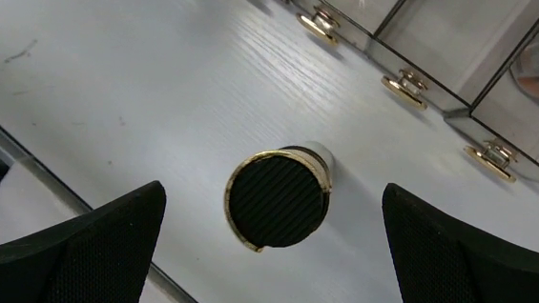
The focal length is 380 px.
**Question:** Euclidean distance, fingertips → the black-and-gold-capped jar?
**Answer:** 0.3 cm

